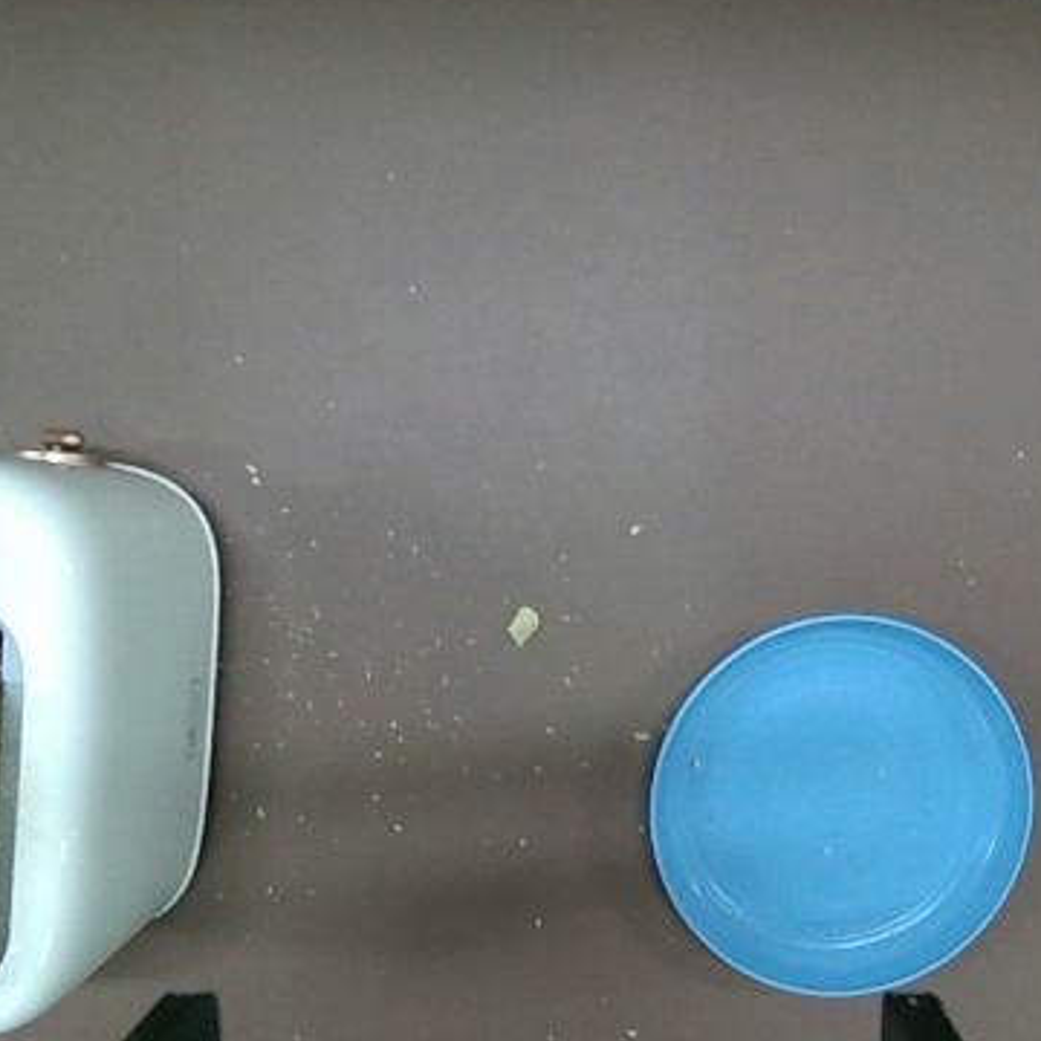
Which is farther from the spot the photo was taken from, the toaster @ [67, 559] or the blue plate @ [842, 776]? The blue plate
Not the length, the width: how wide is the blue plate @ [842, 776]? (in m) 0.198 m
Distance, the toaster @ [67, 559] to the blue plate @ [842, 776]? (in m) 0.381 m
